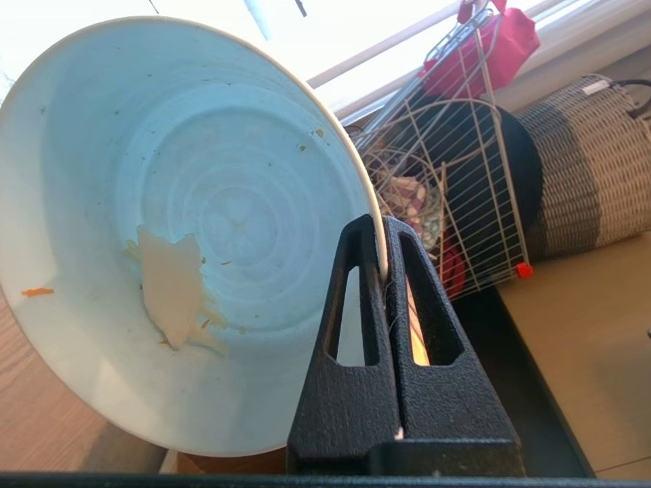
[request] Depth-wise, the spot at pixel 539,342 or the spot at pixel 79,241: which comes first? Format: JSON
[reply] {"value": "spot at pixel 79,241"}
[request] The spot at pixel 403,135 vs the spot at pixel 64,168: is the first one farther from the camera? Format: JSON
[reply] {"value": true}
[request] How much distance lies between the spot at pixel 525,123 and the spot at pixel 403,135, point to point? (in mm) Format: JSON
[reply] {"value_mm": 292}
